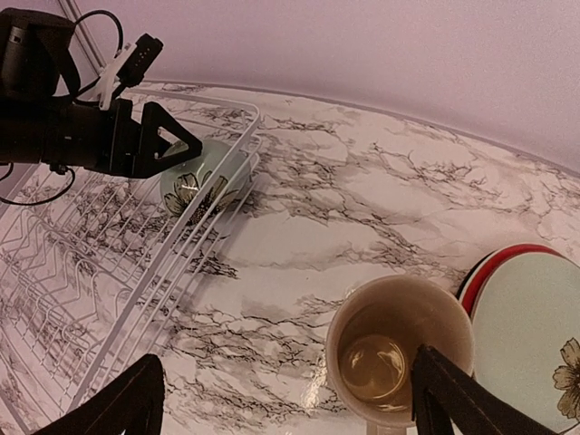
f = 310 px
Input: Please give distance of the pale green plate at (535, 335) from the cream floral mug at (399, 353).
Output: Around 15.8 centimetres.
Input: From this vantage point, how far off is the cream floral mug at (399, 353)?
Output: Around 26.2 centimetres.
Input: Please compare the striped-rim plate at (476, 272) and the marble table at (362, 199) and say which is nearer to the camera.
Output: The striped-rim plate.
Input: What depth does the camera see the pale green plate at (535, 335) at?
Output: Around 23.6 centimetres.
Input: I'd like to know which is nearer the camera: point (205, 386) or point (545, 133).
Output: Point (205, 386).
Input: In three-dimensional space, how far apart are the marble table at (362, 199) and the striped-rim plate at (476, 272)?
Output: Around 16.4 centimetres.
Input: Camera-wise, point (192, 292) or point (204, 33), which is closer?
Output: Point (192, 292).
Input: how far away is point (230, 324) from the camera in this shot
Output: Around 31.6 centimetres.
